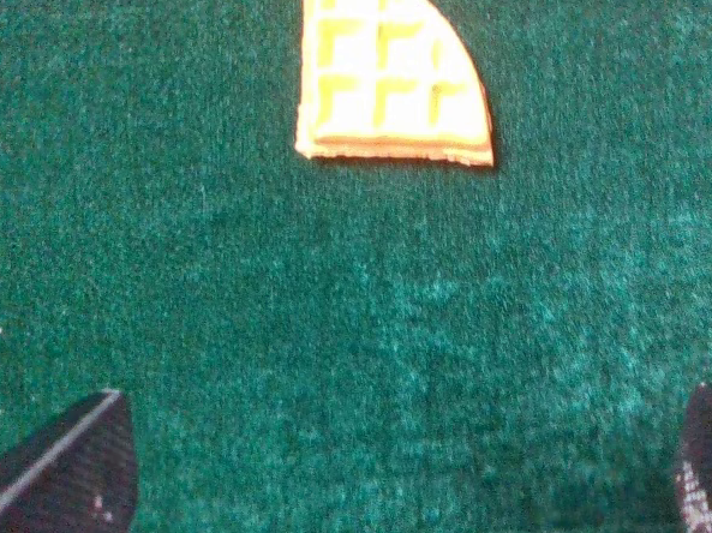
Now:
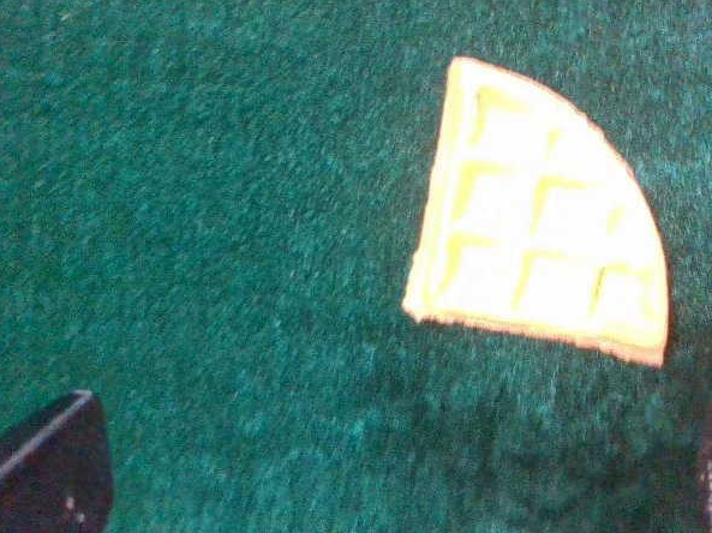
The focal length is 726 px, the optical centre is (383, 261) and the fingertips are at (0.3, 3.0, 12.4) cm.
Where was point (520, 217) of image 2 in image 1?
[369, 57]
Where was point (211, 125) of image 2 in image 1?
[129, 38]
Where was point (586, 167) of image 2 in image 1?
[409, 12]
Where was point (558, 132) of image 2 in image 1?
out of view
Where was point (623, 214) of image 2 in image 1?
[441, 44]
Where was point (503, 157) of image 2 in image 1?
[349, 13]
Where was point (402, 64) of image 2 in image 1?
out of view
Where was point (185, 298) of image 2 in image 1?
[125, 178]
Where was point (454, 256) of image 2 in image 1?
[325, 95]
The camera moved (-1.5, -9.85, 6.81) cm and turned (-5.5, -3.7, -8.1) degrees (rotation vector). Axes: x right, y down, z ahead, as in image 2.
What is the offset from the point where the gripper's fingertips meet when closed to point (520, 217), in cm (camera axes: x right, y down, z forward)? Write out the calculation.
Match in image 1: (369, 57)
Lens distortion: small
Without the rotation = (369, 57) rotated by (5.5, 3.7, 8.1) degrees = (451, -17)
Shift in y = -17 − 217 = -234 px
Pixels from centre = -17 − 261 = -278 px
Depth = (focal length × move down − pixels from centre × move ahead) / shift = (726 × (-9.85) − (-278) × 6.81) / (-234) = (-7151.1 − (-1893.18)) / (-234) = -5257.92 / (-234) = 22.5 cm
Right of the camera = (x − centre x) × depth / focal length = (520 − 383) × 22.5 / 726 = 4.2 cm
Down from the camera = (y − centre y) × depth / focal length = (217 − 261) × 22.5 / 726 = -1.4 cm
Offset = (right, down, depth) − fingertips = (4.2, -1.4, 22.5) − (0.3, 3.0, 12.4) = (3.9, -4.4, 10.1) cm
Between the fingers? no
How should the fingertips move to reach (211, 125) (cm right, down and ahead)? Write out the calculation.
Match in image 1: (129, 38)
Lens distortion: small
Without the rotation = (129, 38) rotated by (5.5, 3.7, 8.1) degrees = (211, -67)
Shift in y = -67 − 125 = -192 px
Pixels from centre = -67 − 261 = -328 px
Depth = (focal length × move down − pixels from centre × move ahead) / shift = (726 × (-9.85) − (-328) × 6.81) / (-192) = (-7151.1 − (-2233.68)) / (-192) = -4917.42 / (-192) = 25.6 cm
Right of the camera = (x − centre x) × depth / focal length = (211 − 383) × 25.6 / 726 = -6.1 cm
Down from the camera = (y − centre y) × depth / focal length = (125 − 261) × 25.6 / 726 = -4.8 cm
Offset = (right, down, depth) − fingertips = (-6.1, -4.8, 25.6) − (0.3, 3.0, 12.4) = (-6.4, -7.8, 13.2) cm
Between the fingers? no
